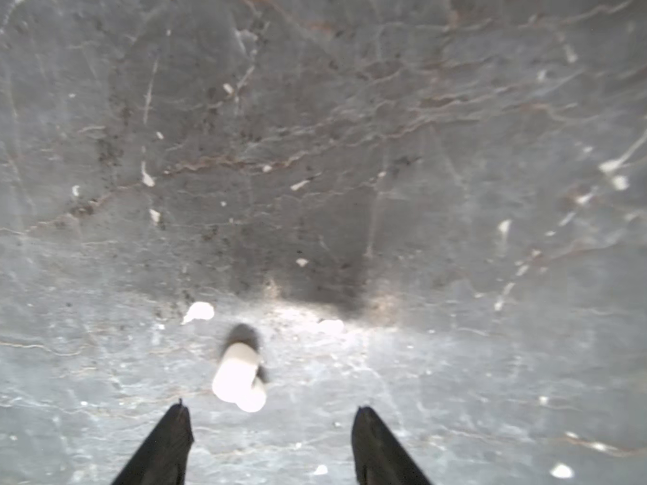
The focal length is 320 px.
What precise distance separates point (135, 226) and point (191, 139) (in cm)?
3.8

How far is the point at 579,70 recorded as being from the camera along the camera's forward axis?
10.0cm

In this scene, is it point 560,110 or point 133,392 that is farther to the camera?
point 133,392

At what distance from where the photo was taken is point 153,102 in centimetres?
9.6

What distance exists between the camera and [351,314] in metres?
0.123

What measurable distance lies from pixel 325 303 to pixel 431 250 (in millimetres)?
41

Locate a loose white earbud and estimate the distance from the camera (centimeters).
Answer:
(238,377), 12.1 centimeters

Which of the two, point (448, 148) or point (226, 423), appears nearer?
point (448, 148)

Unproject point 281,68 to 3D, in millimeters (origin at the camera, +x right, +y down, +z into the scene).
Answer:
(-13, -49, 95)

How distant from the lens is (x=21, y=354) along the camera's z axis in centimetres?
12.6

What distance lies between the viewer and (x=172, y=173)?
10.3 cm

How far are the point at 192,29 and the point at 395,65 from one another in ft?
0.199

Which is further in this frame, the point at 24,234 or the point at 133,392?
the point at 133,392

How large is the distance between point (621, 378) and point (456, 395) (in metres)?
0.056

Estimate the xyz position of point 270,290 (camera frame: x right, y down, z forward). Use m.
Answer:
(-0.021, 0.017, 0.119)

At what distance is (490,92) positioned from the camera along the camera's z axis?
100mm

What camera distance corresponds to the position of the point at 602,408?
0.139 m

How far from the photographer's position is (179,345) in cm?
12.6
